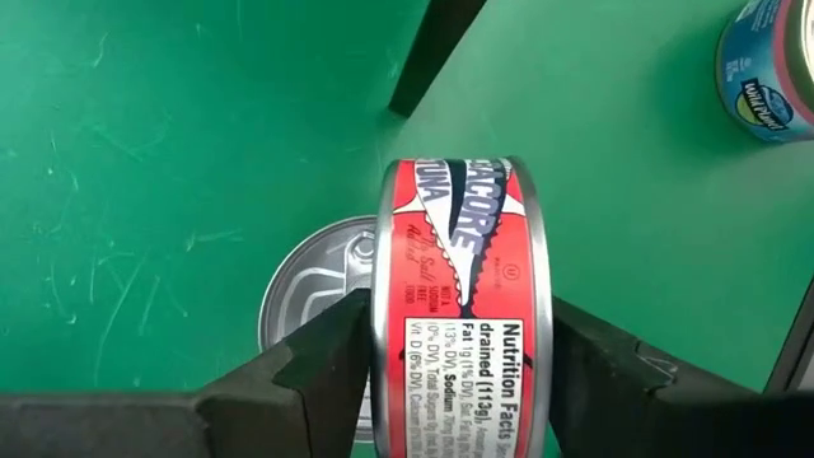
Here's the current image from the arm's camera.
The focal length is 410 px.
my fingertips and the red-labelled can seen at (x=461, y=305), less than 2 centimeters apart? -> nope
